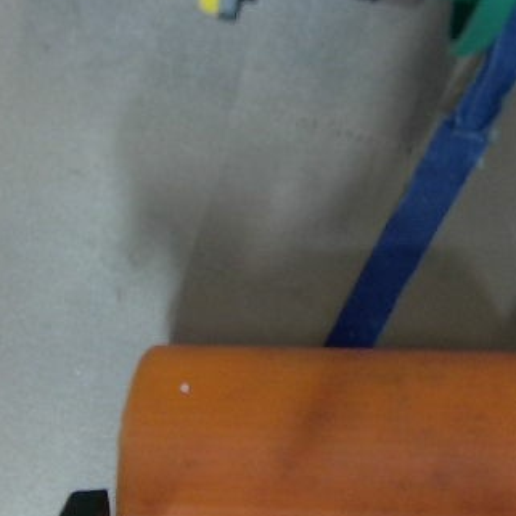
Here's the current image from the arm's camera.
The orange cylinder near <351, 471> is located 36 millimetres from the end effector's fingertips.
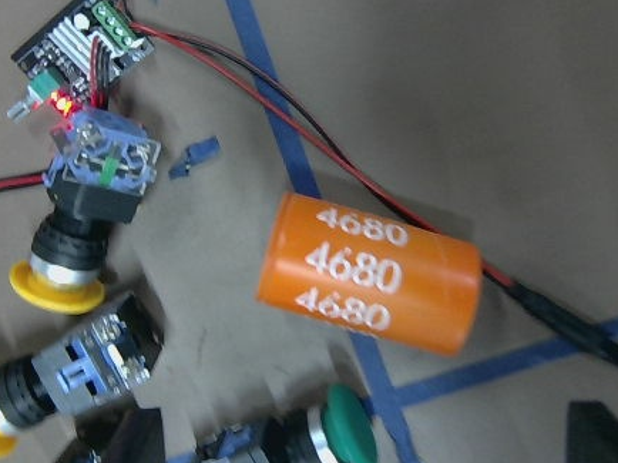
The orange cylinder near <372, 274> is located 88 millimetres from the end effector's fingertips.
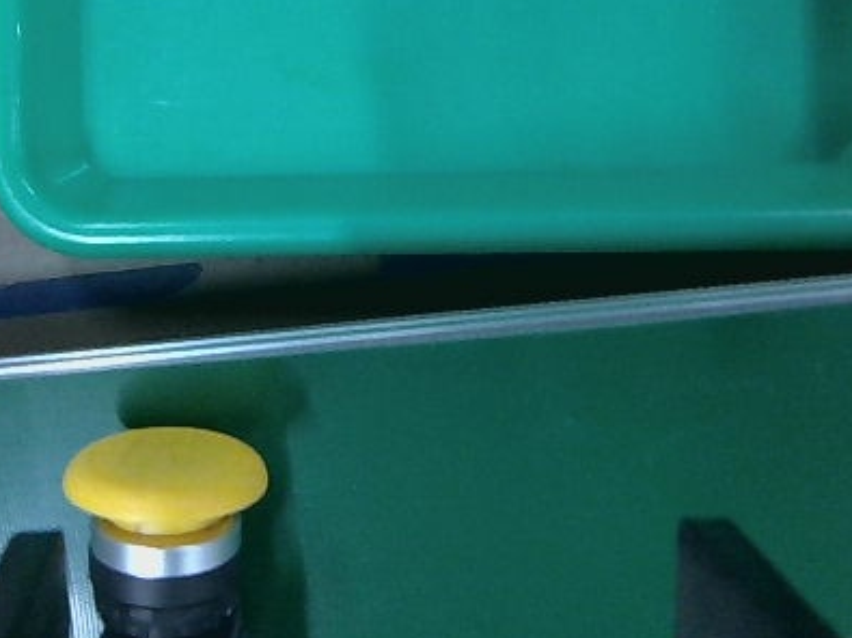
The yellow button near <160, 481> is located 57 millimetres from the end effector's fingertips.
